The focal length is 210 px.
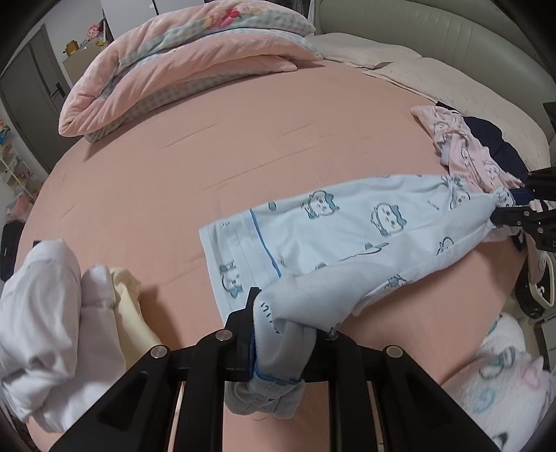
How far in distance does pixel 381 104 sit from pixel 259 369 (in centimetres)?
50.7

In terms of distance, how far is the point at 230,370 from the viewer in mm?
68

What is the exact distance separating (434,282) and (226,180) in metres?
0.279

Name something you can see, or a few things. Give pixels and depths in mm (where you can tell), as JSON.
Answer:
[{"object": "pink bed sheet", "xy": [209, 156], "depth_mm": 314}, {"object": "folded pink quilt", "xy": [181, 63]}]

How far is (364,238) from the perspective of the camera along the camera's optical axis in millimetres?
194

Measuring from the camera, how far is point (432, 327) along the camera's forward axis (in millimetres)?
150

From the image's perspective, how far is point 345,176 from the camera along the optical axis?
0.254m

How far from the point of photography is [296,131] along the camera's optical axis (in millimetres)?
319

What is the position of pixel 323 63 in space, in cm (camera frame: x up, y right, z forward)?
(62.5, 17.3, 55.8)

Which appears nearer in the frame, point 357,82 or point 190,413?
point 190,413

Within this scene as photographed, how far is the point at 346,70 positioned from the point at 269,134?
1.530 feet

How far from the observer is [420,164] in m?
0.254

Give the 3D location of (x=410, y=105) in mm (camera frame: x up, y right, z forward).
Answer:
(315, 320, 356)

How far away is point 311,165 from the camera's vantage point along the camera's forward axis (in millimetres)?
272

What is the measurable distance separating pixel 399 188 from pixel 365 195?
1.80 inches

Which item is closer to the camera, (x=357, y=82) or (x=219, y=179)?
(x=219, y=179)

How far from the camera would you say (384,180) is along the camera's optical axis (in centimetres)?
21.3

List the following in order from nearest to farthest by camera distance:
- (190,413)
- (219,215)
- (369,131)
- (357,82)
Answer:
(190,413)
(219,215)
(369,131)
(357,82)
